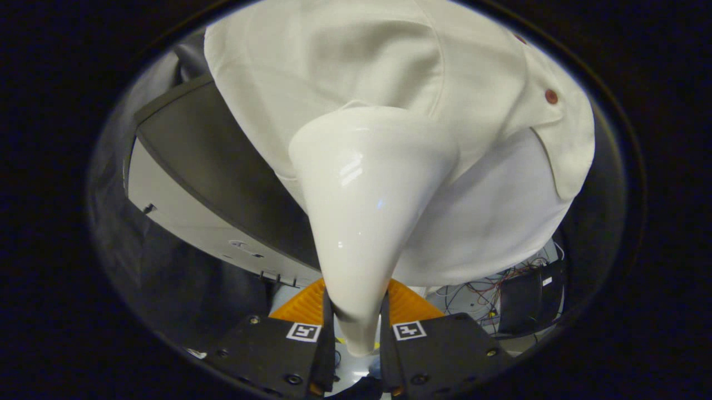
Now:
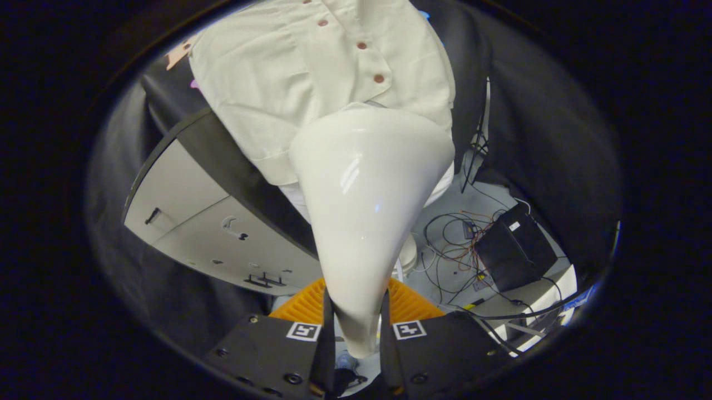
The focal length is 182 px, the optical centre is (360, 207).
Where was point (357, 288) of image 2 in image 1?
moved
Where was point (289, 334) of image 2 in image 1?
on the gripper
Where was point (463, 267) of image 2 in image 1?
[481, 301]
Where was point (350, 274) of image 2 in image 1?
moved
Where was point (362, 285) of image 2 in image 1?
moved
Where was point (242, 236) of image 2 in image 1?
[262, 256]
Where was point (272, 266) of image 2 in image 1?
[292, 274]
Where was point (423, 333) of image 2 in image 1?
on the gripper
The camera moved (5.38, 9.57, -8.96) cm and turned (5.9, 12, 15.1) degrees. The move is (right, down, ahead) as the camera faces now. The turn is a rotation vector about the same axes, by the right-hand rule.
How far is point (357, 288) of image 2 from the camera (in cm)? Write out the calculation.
In image 1: it moved, so can't triangulate
Depth ≈ 9.6 cm
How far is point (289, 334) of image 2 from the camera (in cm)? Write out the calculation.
In image 1: it moves with the camera, so can't triangulate
Depth ≈ 5.7 cm
